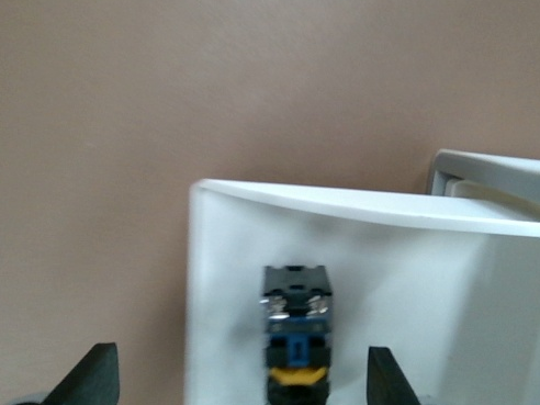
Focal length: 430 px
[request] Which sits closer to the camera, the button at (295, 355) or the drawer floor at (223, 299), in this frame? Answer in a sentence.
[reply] Looking at the button at (295, 355) and the drawer floor at (223, 299), the camera sits closer to the button.
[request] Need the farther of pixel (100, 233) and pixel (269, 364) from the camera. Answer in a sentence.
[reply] Measured from the camera, the farther of pixel (100, 233) and pixel (269, 364) is pixel (100, 233).
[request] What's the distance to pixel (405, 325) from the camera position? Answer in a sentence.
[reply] Measured from the camera, pixel (405, 325) is 8.5 in away.
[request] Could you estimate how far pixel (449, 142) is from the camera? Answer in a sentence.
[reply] Seen from the camera, pixel (449, 142) lies at a depth of 10.6 in.
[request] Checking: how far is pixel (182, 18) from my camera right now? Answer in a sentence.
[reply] Measured from the camera, pixel (182, 18) is 10.1 in away.
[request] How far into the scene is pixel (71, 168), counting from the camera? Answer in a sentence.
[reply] Looking through the camera, pixel (71, 168) is about 10.9 in away.
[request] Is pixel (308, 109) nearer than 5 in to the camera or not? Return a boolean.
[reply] false
